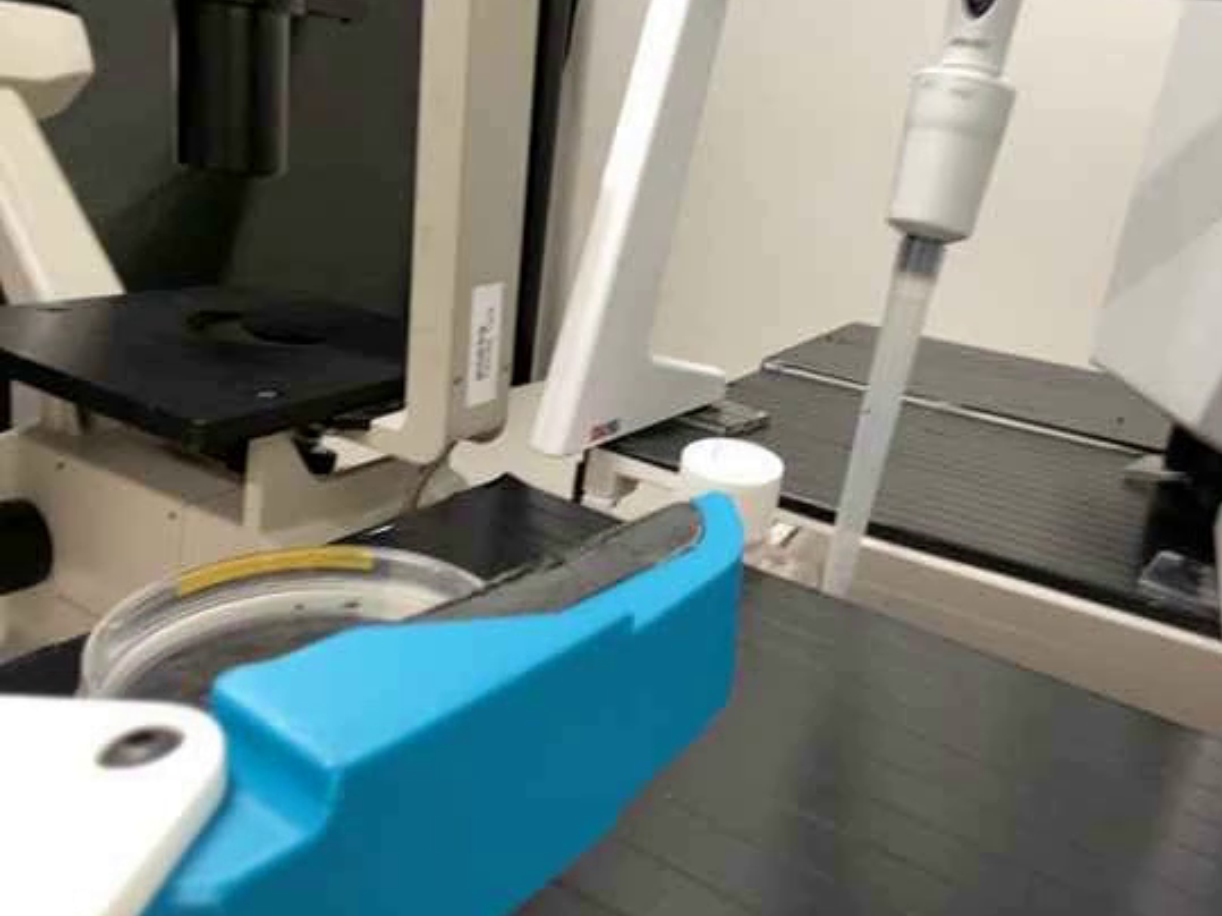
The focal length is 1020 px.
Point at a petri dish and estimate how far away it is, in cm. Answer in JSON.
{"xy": [243, 608], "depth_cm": 27.1}
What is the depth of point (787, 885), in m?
0.215
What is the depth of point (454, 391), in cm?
40.9
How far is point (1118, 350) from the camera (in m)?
0.565
